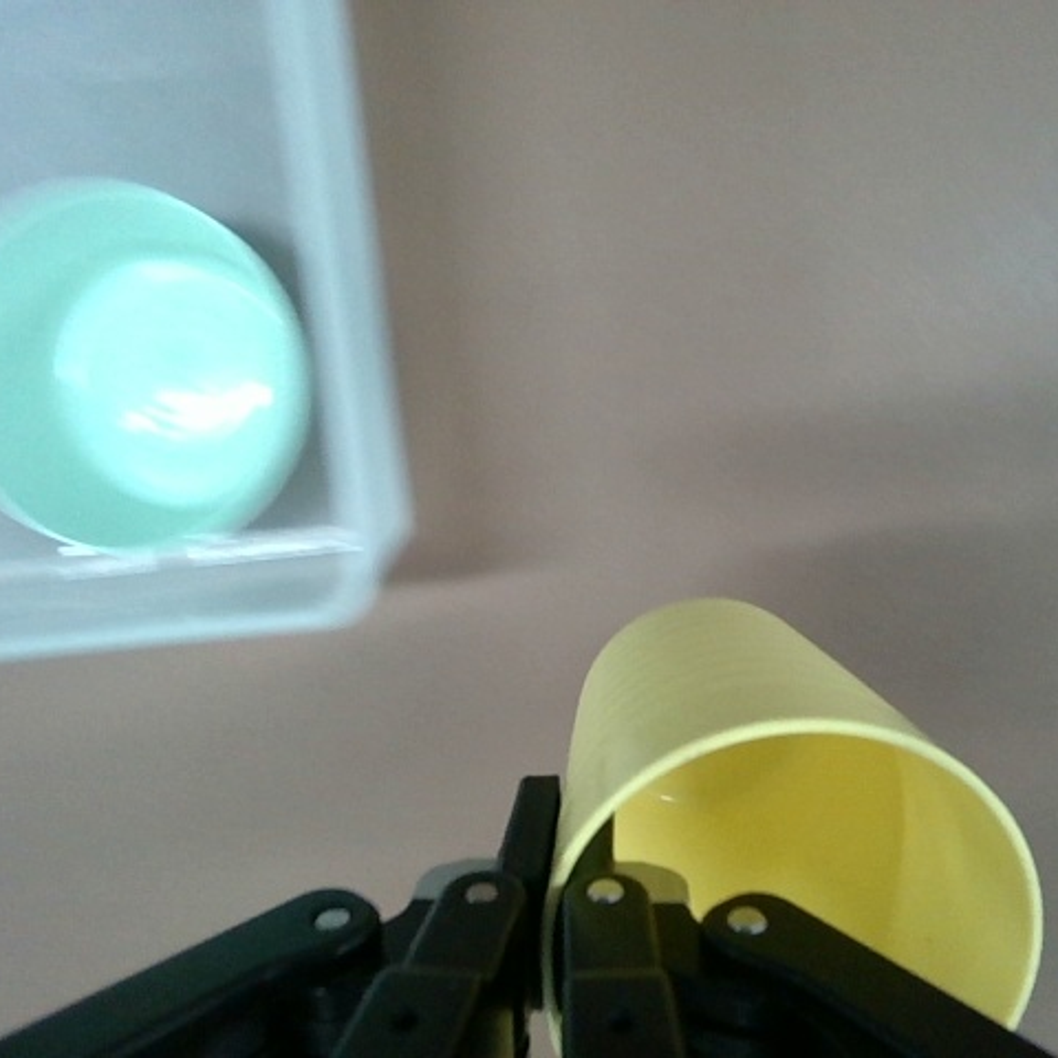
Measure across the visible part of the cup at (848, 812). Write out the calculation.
Actual span ~ 6.9 cm
Opposite edges: (562, 820), (1007, 809)
Span in the image = sqrt((1007 - 562)**2 + (820 - 809)**2) = 445 px
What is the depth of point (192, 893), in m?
0.347
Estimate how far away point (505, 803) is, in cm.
34.6
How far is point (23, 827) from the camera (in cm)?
34.2
